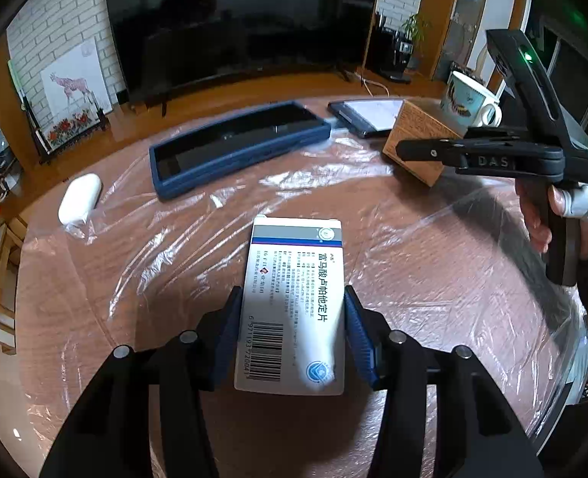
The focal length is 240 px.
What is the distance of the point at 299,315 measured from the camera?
0.352 feet

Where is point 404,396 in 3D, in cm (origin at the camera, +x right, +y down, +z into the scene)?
(3.0, 4.3, 4.8)

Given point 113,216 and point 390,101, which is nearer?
point 113,216

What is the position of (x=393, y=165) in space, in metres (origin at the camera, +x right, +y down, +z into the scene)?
(0.093, -0.068, 0.197)

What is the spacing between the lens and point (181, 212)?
0.15 m

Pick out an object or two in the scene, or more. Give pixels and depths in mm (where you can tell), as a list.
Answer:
- brown box (418, 123): 158 mm
- plastic-covered table (427, 278): 141 mm
- white earbud case (79, 198)
- white medicine box (294, 305): 109 mm

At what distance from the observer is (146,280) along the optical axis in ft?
0.42

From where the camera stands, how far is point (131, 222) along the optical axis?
149mm

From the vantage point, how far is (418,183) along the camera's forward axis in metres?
0.19

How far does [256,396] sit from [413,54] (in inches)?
77.21

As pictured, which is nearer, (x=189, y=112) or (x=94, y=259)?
(x=94, y=259)

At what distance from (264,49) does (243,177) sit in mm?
1044

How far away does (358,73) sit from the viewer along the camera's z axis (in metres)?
1.09

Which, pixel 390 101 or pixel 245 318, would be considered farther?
pixel 390 101

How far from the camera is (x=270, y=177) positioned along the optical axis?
0.18 meters

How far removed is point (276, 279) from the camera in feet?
0.38

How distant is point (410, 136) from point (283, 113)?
119 millimetres

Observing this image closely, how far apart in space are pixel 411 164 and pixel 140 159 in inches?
10.08
